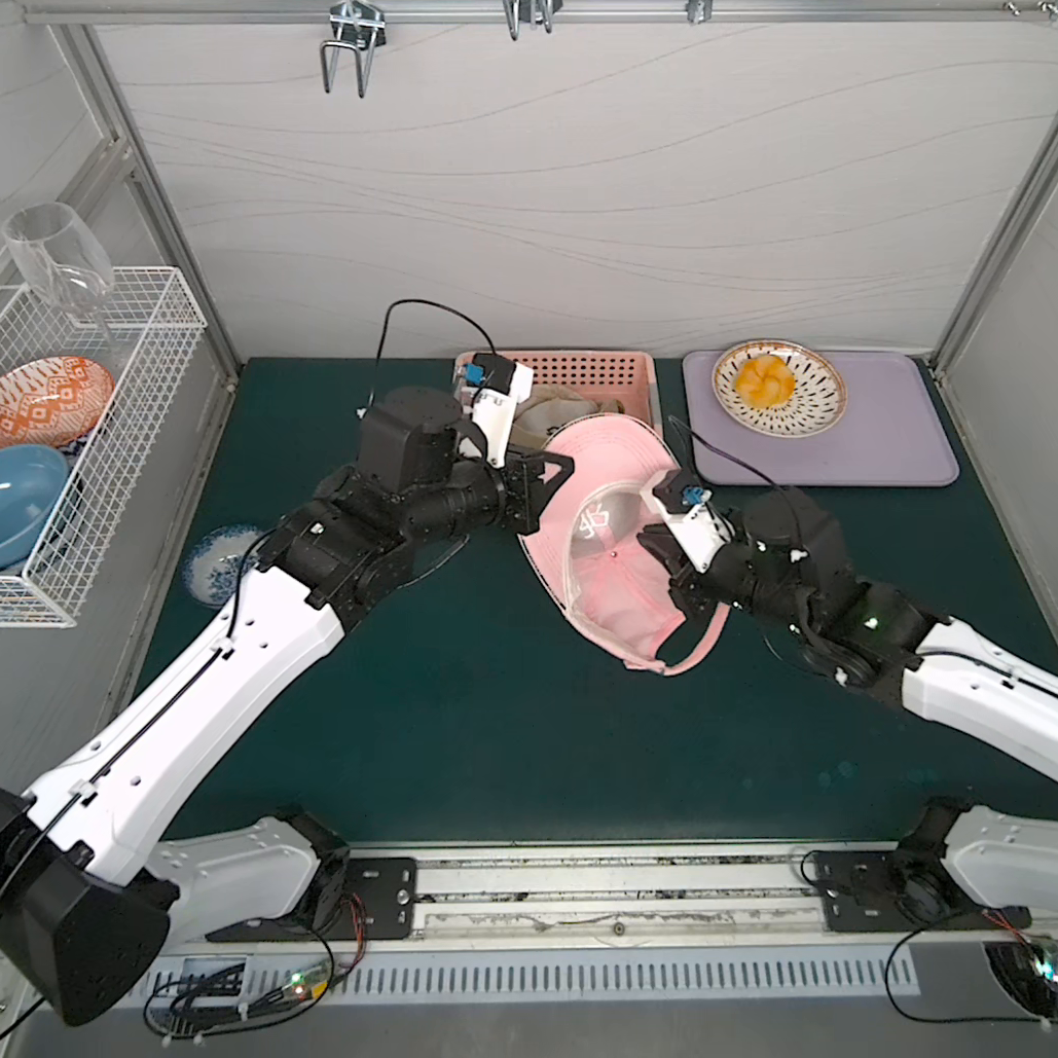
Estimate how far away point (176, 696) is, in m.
0.434
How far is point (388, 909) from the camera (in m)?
0.740
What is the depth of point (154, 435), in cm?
72.0
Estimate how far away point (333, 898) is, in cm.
67.9
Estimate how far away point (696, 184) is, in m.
1.011
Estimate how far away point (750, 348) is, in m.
1.209
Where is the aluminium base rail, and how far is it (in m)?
(488, 902), 0.760 m
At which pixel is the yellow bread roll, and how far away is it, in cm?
(765, 380), 116.6 cm
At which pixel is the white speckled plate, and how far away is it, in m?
(816, 405), 1.164 m
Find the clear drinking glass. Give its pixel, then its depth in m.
(83, 278), 0.698 m
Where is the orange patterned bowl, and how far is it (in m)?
(72, 393), 0.732 m
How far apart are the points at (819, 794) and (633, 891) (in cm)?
22.7
